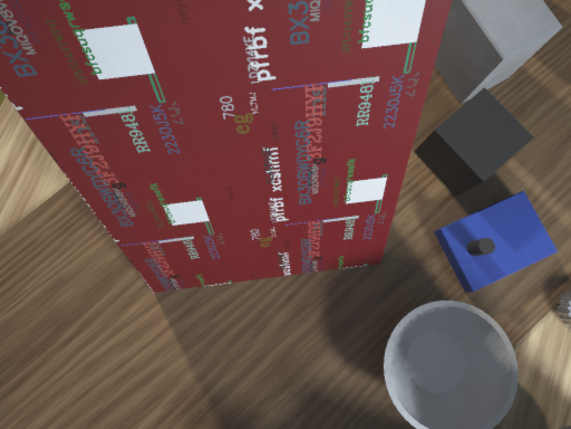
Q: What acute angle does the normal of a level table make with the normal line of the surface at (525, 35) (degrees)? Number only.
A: 0
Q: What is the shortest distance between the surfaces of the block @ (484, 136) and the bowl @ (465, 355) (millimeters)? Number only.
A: 75
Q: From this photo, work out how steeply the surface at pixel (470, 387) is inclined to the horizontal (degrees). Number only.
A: 47
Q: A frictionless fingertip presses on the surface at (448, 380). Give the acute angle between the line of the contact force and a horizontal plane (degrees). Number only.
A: 90
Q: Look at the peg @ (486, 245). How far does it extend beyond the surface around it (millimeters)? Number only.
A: 18
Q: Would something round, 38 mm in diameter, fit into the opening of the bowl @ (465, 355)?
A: yes
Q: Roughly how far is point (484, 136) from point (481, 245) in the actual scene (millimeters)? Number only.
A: 69
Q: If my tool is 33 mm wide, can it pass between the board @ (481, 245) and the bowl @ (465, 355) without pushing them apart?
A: no
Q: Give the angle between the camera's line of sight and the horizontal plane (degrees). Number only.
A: 80
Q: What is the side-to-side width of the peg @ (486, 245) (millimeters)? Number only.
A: 10
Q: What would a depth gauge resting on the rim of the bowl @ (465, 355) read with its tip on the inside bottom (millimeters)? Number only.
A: 25
